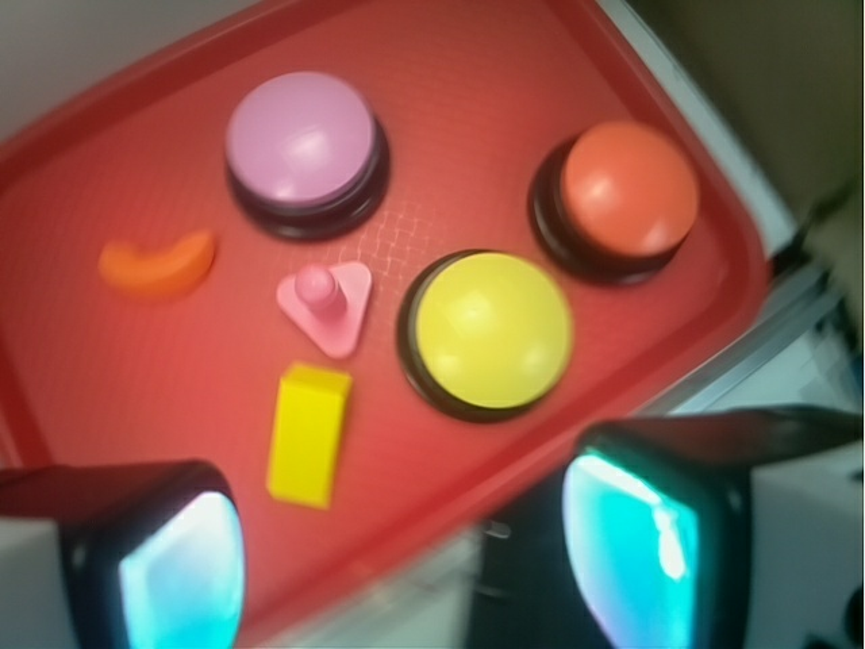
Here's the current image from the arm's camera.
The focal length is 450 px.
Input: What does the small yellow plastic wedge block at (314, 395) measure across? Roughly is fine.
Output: Approx. 31 mm
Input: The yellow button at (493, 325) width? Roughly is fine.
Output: Approx. 70 mm
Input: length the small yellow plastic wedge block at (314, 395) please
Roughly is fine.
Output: Approx. 64 mm
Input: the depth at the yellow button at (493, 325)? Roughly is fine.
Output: Approx. 195 mm
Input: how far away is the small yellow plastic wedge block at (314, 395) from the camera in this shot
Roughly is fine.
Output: Approx. 202 mm
